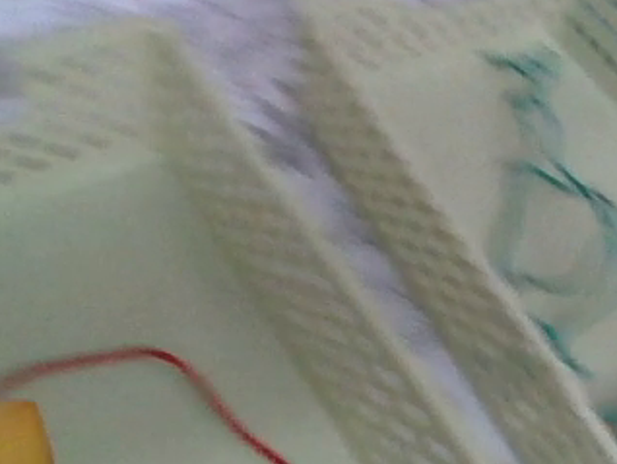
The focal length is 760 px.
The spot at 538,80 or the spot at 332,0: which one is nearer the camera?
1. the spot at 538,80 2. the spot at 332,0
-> 2
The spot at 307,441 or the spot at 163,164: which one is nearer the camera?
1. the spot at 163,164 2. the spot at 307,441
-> 2
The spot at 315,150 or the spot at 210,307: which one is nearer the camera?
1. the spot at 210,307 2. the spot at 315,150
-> 1
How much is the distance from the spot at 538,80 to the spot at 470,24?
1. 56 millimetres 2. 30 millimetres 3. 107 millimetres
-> 1
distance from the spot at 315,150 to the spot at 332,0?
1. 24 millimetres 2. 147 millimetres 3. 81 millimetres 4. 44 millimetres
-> 3
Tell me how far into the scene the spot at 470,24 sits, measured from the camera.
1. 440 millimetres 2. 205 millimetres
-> 1
